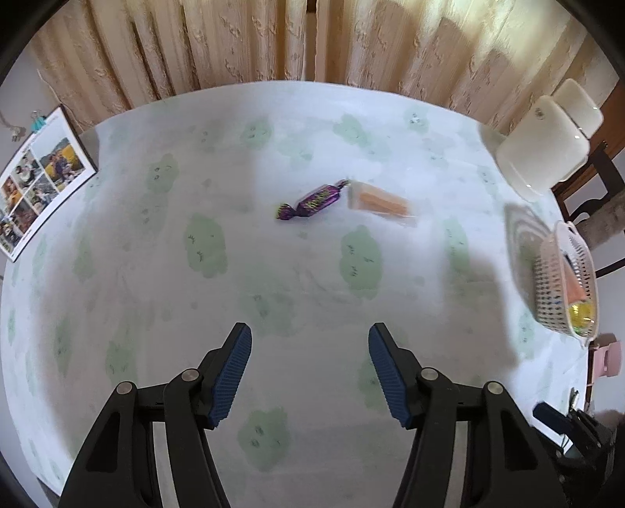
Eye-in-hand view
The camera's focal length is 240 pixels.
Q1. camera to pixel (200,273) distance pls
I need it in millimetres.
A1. Close to 210 mm.

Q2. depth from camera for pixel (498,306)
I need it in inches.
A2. Looks like 8.7 in.

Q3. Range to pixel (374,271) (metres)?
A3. 0.224 m.

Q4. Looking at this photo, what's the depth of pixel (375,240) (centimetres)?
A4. Pixel (375,240) sits about 23.4 cm away.

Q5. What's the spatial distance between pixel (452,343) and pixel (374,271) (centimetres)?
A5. Looks like 11.3 cm.

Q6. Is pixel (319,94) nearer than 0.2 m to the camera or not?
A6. nope

